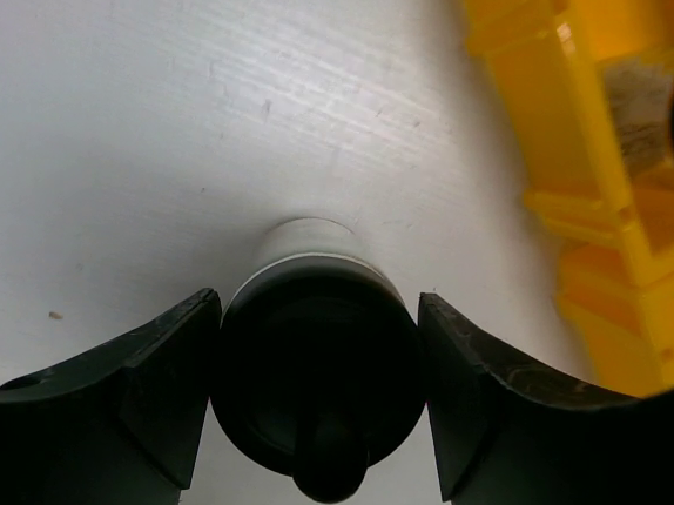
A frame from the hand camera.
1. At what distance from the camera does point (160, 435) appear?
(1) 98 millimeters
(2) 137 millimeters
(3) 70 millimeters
(1) 98 millimeters
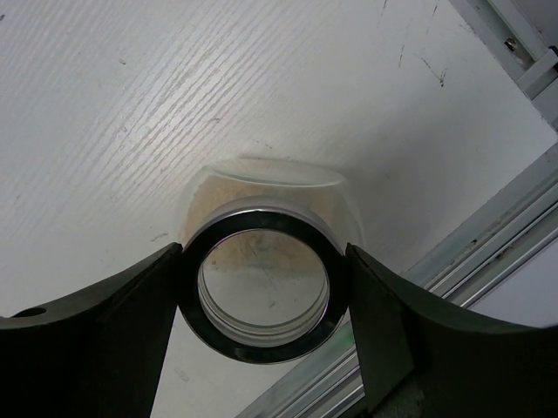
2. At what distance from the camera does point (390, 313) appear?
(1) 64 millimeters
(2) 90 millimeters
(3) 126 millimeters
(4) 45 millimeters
(2) 90 millimeters
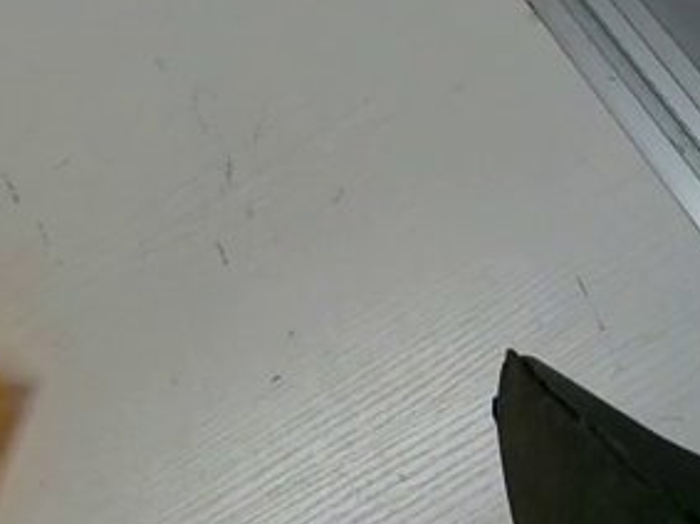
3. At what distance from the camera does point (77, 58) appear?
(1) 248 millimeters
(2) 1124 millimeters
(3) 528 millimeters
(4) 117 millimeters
(3) 528 millimeters
